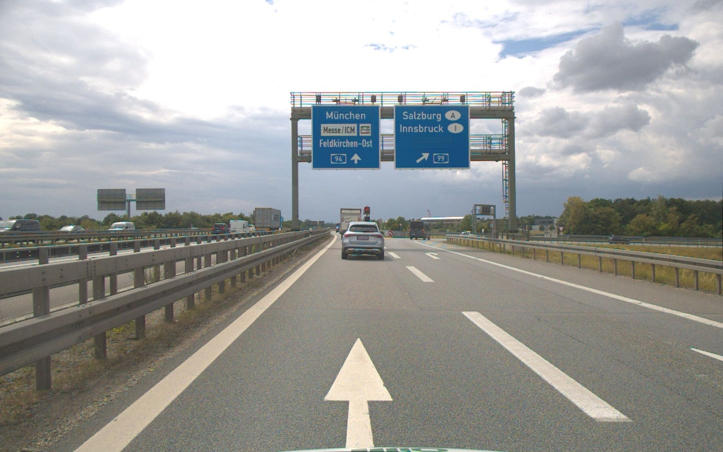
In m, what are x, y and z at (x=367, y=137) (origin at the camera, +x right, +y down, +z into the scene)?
(-0.02, -5.60, 42.14)

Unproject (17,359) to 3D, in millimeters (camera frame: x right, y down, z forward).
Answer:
(-2591, 962, 4494)

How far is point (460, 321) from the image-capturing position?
9.71 m

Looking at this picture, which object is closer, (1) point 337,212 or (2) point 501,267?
(2) point 501,267

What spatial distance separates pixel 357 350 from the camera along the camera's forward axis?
288 inches

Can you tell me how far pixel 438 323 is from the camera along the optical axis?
956 cm

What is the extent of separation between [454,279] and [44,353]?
536 inches

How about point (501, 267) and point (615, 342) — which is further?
point (501, 267)

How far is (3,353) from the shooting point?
450 cm

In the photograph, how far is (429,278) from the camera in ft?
57.2

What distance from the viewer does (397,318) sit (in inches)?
386

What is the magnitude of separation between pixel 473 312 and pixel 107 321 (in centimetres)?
634

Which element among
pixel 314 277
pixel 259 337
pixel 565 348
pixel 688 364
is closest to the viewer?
pixel 688 364

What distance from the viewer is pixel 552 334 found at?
337 inches

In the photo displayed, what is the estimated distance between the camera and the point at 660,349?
7.50m

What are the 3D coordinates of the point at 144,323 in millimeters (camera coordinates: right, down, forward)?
(-3072, 1334, 8382)

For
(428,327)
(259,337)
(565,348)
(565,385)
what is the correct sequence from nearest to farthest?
1. (565,385)
2. (565,348)
3. (259,337)
4. (428,327)

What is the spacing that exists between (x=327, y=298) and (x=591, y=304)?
522 centimetres

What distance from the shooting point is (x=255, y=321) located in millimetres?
9439

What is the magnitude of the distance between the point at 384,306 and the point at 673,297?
6.63 m

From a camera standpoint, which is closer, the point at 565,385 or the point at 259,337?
the point at 565,385

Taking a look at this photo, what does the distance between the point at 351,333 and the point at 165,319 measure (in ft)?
10.3

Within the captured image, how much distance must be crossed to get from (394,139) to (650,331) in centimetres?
3426
